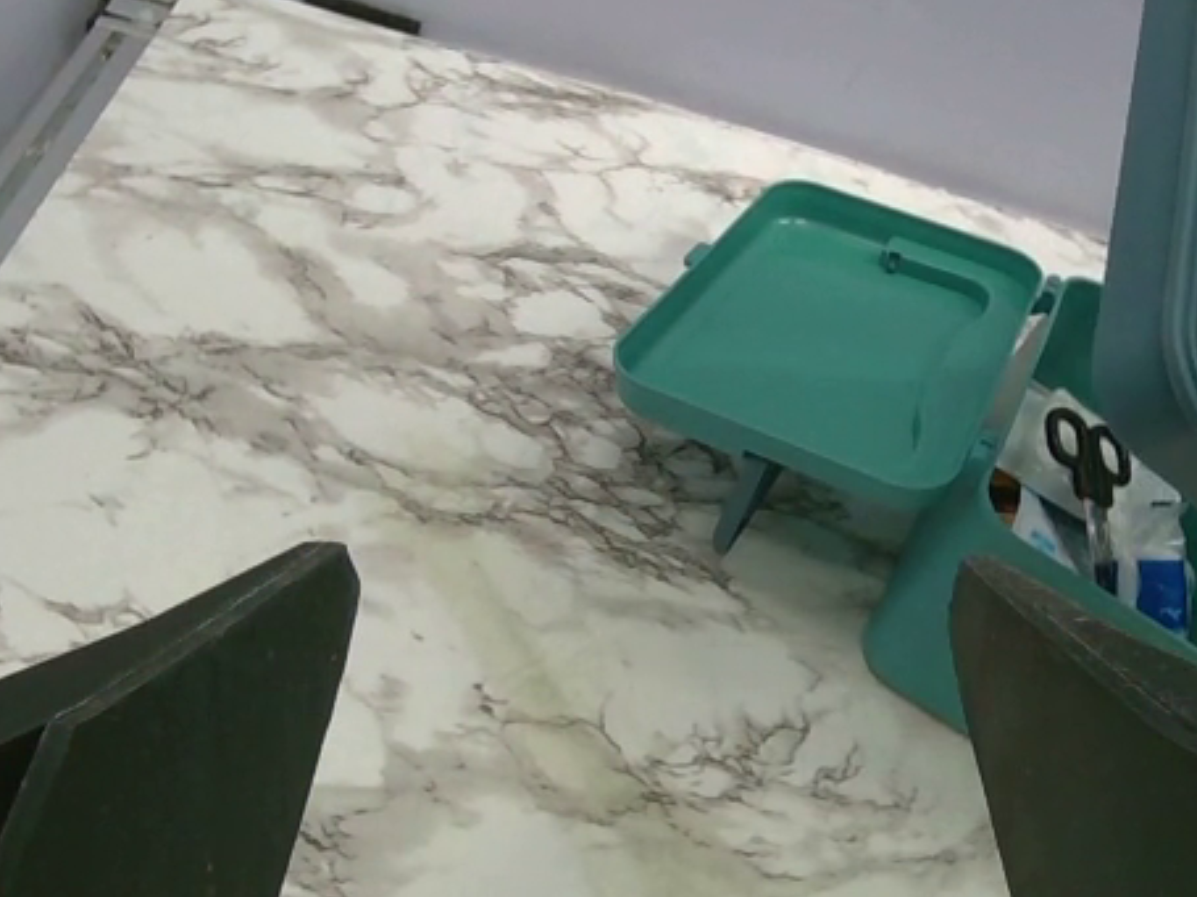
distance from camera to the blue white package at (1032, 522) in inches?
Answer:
19.7 in
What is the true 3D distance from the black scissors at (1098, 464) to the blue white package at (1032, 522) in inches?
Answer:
2.2 in
